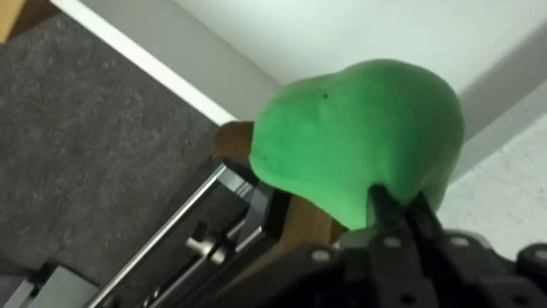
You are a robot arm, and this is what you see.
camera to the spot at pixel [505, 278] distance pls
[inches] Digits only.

4.1

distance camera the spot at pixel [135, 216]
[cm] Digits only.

156.9

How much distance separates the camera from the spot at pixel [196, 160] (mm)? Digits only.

1408

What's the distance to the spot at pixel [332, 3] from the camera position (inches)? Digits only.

16.0

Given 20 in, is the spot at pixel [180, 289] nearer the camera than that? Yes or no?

No.

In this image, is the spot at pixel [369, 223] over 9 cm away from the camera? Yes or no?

Yes.

